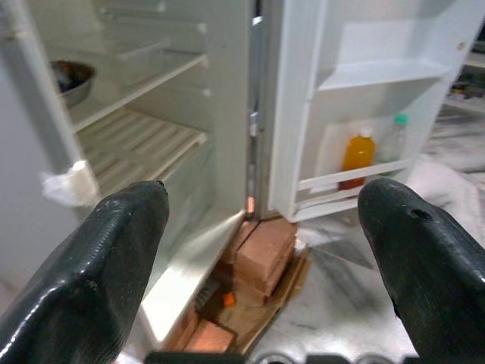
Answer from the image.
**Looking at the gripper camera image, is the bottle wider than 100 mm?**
no

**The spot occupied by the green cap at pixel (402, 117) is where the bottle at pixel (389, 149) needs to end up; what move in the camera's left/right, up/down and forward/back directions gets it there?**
2 mm right, 70 mm up and 58 mm back

